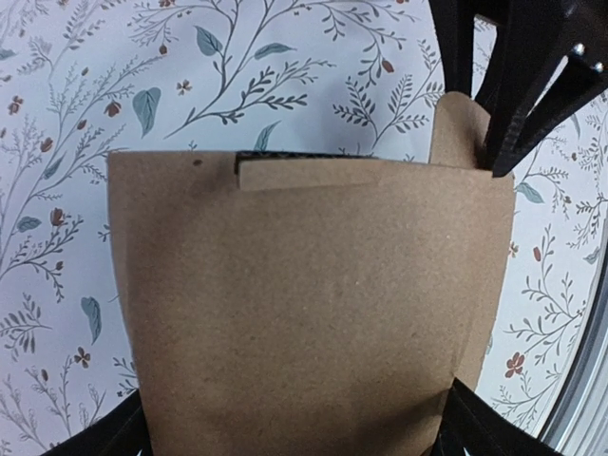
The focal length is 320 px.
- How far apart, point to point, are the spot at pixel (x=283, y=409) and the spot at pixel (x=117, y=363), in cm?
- 13.9 cm
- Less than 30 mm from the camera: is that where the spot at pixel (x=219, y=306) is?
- no
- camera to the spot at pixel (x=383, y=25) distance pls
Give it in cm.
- 20.2 cm
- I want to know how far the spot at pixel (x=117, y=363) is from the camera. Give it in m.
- 0.156 m
